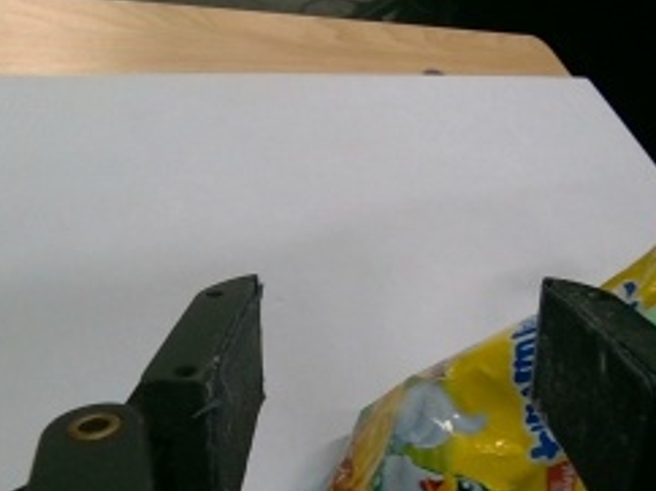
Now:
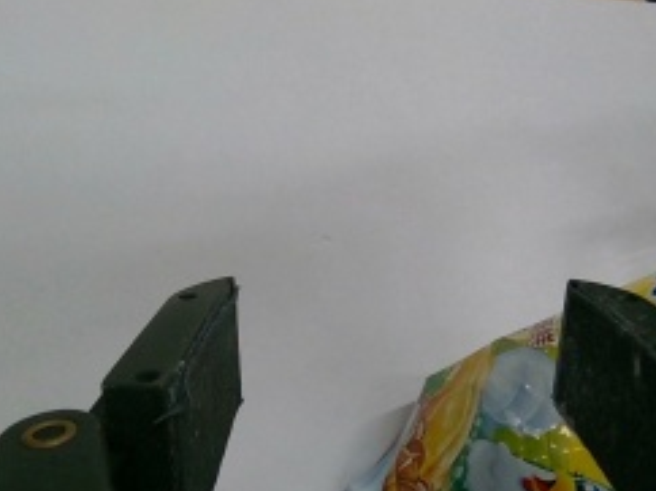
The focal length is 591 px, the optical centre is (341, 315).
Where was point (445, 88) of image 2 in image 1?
[383, 167]
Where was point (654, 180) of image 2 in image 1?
[572, 235]
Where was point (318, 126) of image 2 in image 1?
[272, 206]
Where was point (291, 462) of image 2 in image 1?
[251, 484]
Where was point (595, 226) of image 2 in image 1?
[517, 278]
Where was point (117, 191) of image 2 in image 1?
[107, 270]
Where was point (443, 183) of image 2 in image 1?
[380, 248]
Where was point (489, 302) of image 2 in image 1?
[421, 347]
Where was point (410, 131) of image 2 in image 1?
[352, 206]
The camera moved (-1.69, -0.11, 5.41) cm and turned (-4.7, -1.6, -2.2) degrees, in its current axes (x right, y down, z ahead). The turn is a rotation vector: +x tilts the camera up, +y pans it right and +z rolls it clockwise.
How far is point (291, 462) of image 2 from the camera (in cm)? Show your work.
Same point in image 1: (251, 484)
Lens distortion: small
Corrected for the turn = (251, 484) rotated by (4.7, 1.6, 2.2) degrees = (264, 429)
Shift in y = 429 − 462 = -33 px
Pixels from centre = 429 − 315 = 114 px
Depth = (focal length × move down − pixels from centre × move ahead) / shift = (591 × (-0.11) − 114 × 5.41) / (-33) = (-65.01 − 616.74) / (-33) = -681.75 / (-33) = 20.7 cm
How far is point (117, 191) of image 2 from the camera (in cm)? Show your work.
Same point in image 1: (107, 270)
Lens distortion: small
Corrected for the turn = (107, 270) rotated by (4.7, 1.6, 2.2) degrees = (126, 213)
Shift in y = 213 − 191 = 22 px
Pixels from centre = 213 − 315 = -102 px
Depth = (focal length × move down − pixels from centre × move ahead) / shift = (591 × (-0.11) − (-102) × 5.41) / 22 = (-65.01 − (-551.82)) / 22 = 486.81 / 22 = 22.1 cm
